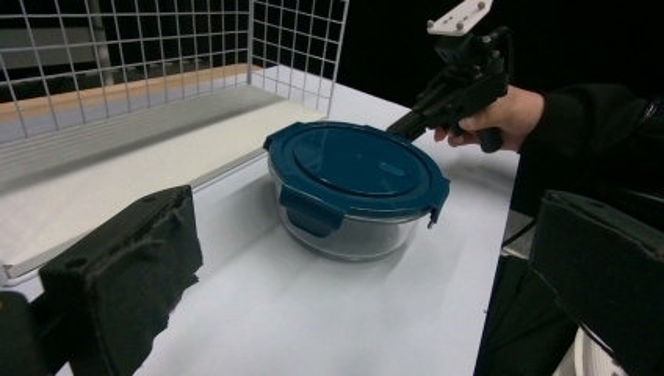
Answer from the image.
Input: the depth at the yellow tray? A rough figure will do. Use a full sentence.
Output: I'd need a view that shows the yellow tray, and this one doesn't.
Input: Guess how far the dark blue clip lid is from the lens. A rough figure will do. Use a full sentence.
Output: Seen from the camera, the dark blue clip lid lies at a depth of 271 millimetres.
